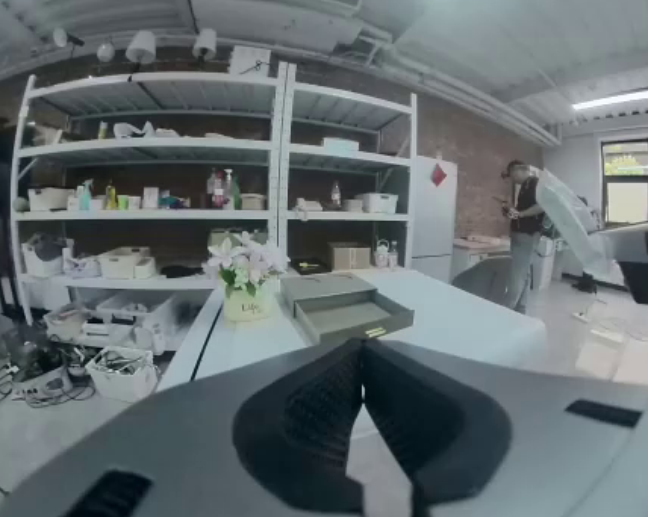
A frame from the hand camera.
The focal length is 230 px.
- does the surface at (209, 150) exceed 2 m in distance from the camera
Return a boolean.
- false
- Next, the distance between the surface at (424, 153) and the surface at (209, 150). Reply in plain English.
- The surface at (424, 153) and the surface at (209, 150) sit about 2.21 m from each other.
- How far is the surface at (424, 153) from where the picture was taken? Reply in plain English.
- From the lens, the surface at (424, 153) is about 2.29 m away.
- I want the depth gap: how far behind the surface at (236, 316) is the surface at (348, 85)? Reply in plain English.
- The distance from the camera to the surface at (348, 85) exceeds that to the surface at (236, 316) by 1.39 m.
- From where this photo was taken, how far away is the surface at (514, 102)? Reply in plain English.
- The surface at (514, 102) is at a depth of 2.14 m.
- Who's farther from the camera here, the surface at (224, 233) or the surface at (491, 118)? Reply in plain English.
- Depth comparison of the surface at (224, 233) and the surface at (491, 118): the farther is the surface at (491, 118).
